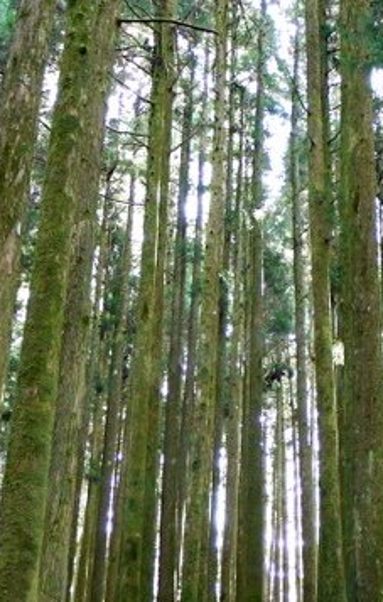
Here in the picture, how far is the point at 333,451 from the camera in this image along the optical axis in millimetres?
9279

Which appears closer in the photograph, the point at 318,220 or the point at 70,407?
the point at 70,407

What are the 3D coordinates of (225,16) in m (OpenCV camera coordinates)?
(0.49, -3.95, 12.64)

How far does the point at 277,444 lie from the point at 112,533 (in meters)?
9.91

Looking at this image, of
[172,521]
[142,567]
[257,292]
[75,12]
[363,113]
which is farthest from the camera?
[257,292]

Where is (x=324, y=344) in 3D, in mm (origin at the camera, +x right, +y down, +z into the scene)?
(1517, 506, 9833)

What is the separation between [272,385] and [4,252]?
64.5 ft

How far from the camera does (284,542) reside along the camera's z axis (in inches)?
1040

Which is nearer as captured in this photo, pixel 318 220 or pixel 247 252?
pixel 318 220

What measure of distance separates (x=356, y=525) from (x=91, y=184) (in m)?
3.82

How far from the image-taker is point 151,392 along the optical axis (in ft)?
35.2

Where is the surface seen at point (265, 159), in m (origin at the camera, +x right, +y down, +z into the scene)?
(1.71, -3.19, 20.20)

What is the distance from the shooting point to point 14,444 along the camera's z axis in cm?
557

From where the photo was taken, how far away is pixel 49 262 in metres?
5.89

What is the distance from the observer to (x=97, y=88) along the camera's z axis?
23.1 feet

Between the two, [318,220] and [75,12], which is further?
[318,220]

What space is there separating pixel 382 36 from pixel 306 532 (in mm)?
8925

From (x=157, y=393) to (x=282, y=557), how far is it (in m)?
16.9

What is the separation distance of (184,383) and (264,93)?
640cm

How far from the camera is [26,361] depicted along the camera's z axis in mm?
5780

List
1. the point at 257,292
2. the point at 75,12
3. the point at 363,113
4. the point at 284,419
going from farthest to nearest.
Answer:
the point at 284,419 > the point at 257,292 > the point at 363,113 > the point at 75,12

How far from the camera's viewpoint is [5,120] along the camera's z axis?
5721mm

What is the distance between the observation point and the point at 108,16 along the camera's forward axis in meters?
7.58
